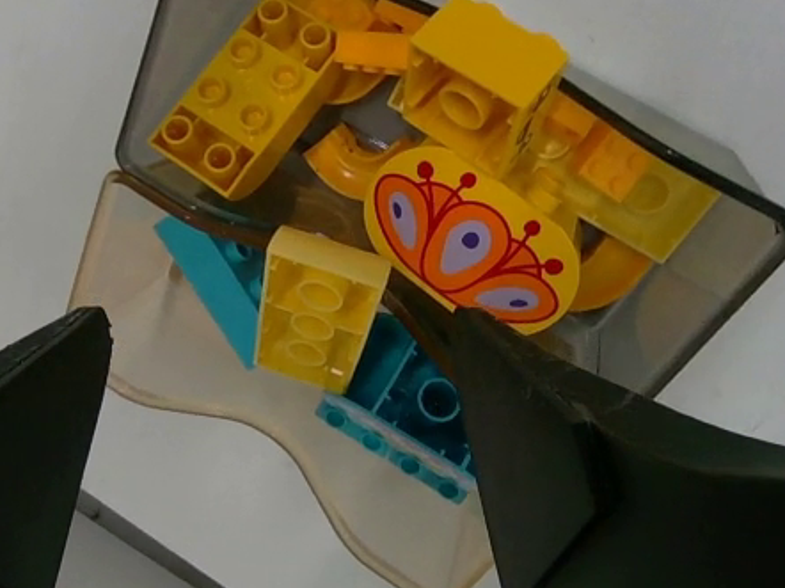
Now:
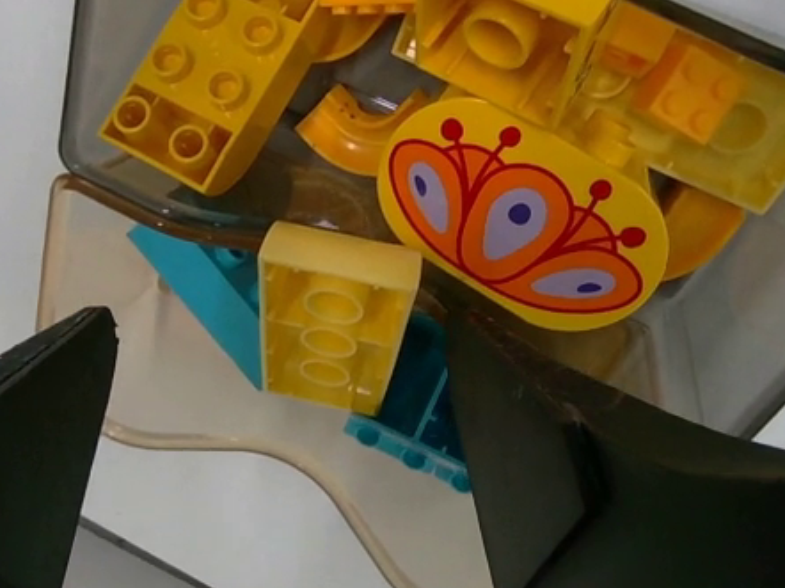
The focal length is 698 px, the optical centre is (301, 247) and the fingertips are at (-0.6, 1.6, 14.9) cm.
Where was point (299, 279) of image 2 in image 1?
[295, 270]
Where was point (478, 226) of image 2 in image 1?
[438, 246]
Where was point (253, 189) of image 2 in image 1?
[263, 200]
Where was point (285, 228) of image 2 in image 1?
[288, 230]
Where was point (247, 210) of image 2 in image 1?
[257, 216]
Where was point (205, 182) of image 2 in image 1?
[229, 188]
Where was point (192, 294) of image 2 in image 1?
[200, 280]
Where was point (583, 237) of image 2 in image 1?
[516, 263]
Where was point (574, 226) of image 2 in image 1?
[510, 254]
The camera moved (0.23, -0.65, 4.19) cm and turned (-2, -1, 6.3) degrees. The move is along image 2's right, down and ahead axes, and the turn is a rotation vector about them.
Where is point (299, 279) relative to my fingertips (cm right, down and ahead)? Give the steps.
In image 1: (295, 270)
Lens distortion: small
With the camera's turn undone = (295, 270) rotated by (2, 1, -6.3) degrees = (308, 246)
Parallax in y = 246 - 279 = -33 px
Pixels from centre = 246 - 247 = -1 px
Depth = (focal length * move down - pixels from centre * move ahead) / parallax = (698 * (-0.65) - (-1) * 4.19) / (-33) = (-453.7 - (-4.19)) / (-33) = -449.51 / (-33) = 13.6 cm
Right of the camera = (x - centre x) * depth / focal length = (299 - 301) * 13.6 / 698 = 0.0 cm
Down from the camera = (y - centre y) * depth / focal length = (279 - 247) * 13.6 / 698 = 0.6 cm
From the fingertips = (right, down, depth) - fingertips = (0.0, 0.6, 13.6) - (-0.6, 1.6, 14.9) = (0.6, -1.0, -1.3) cm
Would the fingertips close on that exact spot? maybe
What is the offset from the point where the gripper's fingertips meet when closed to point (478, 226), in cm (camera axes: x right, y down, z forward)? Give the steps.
In image 1: (438, 246)
Lens distortion: small
With the camera's turn undone = (438, 246) rotated by (2, 1, -6.3) degrees = (449, 206)
Parallax in x = 449 - 478 = -29 px
Pixels from centre = 449 - 301 = 148 px
Depth = (focal length * move right - pixels from centre * move ahead) / parallax = (698 * 0.23 - 148 * 4.19) / (-29) = (160.54 - 620.12) / (-29) = -459.58 / (-29) = 15.8 cm
Right of the camera = (x - centre x) * depth / focal length = (478 - 301) * 15.8 / 698 = 4.0 cm
Down from the camera = (y - centre y) * depth / focal length = (226 - 247) * 15.8 / 698 = -0.5 cm
From the fingertips = (right, down, depth) - fingertips = (4.0, -0.5, 15.8) - (-0.6, 1.6, 14.9) = (4.6, -2.1, 0.9) cm
Would the fingertips close on that exact spot? no
